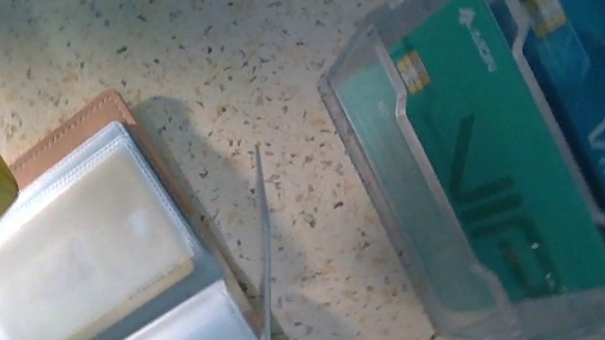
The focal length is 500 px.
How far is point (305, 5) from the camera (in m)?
0.182
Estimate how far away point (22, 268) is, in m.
0.201
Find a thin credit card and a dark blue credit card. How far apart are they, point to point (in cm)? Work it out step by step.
Thin credit card: at (490, 146), depth: about 14.2 cm
Dark blue credit card: at (599, 50), depth: about 12.7 cm
Difference in the image plane: about 3.1 cm
Depth difference = 14.2 - 12.7 = 1.5 cm
Total distance = sqrt(difference in the image plane^2 + depth difference^2) = sqrt(3.1^2 + 1.5^2) = 3.4 cm
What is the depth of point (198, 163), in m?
0.195
